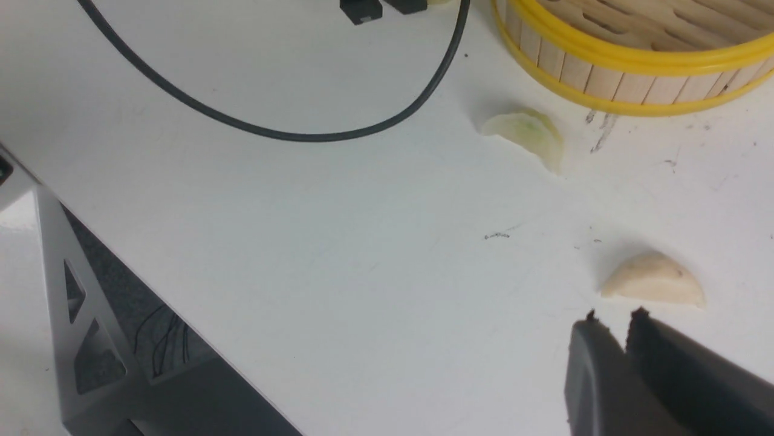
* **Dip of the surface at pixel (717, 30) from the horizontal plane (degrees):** 1 deg
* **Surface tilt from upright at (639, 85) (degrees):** 1 deg
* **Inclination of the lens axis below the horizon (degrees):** 70 deg
